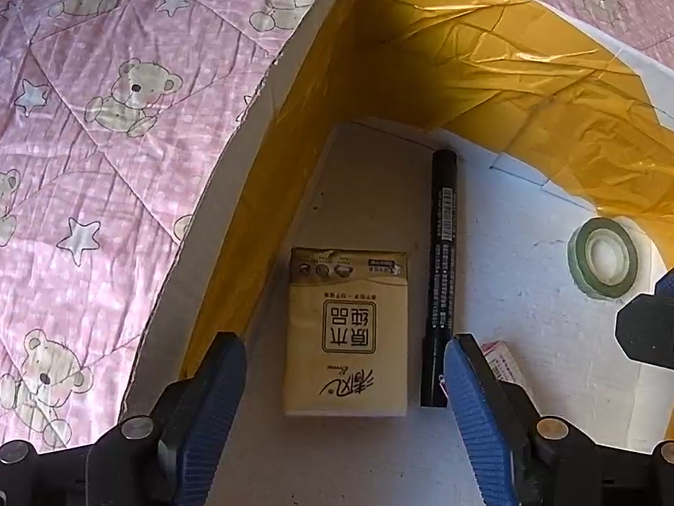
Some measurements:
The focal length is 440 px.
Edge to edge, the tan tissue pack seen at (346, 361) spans 52 mm.
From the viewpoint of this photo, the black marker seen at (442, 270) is 211 mm away.
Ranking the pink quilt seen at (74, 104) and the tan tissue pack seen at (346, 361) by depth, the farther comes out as the pink quilt.
